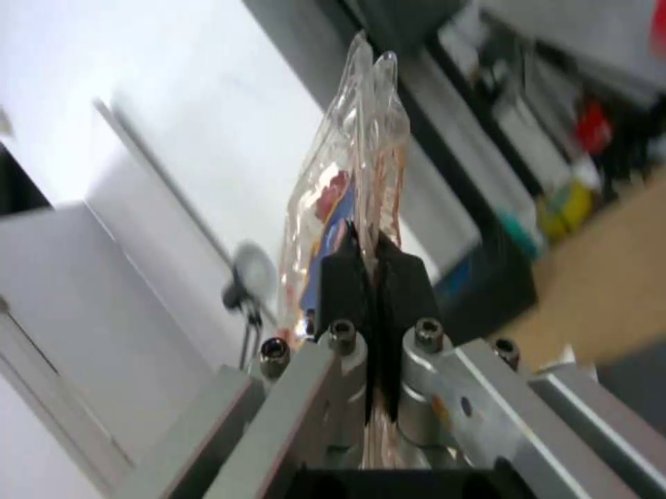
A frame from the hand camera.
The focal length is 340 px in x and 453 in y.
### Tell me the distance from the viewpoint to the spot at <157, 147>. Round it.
41 inches

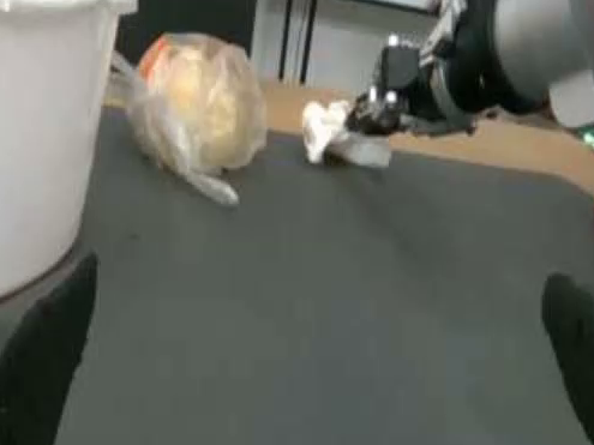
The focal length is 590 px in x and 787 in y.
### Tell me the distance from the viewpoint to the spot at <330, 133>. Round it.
19 inches

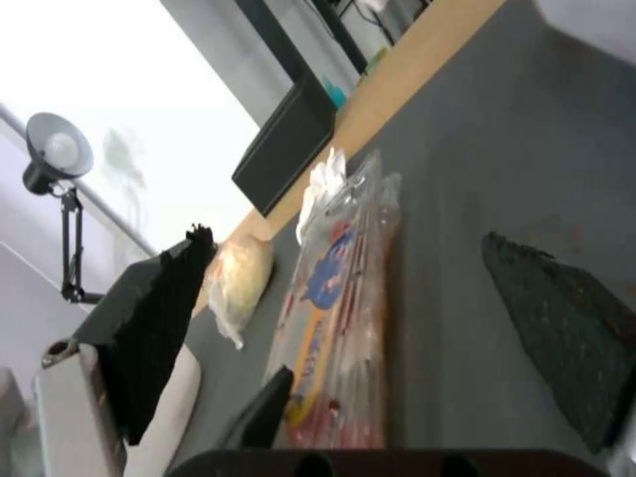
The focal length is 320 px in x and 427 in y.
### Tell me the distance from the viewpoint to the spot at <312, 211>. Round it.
16 inches

